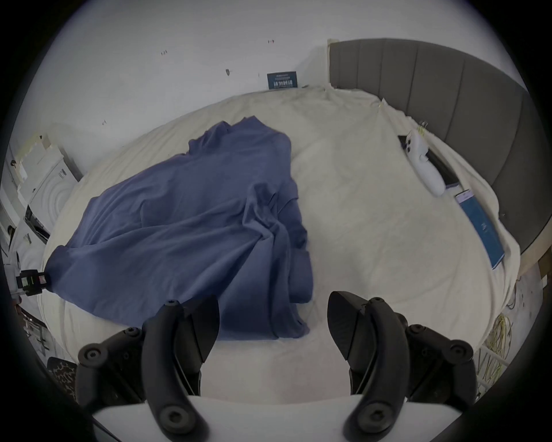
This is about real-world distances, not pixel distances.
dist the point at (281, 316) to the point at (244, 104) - 689 millimeters.
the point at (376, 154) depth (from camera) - 238 millimeters.
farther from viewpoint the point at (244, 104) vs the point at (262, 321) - The point at (244, 104).
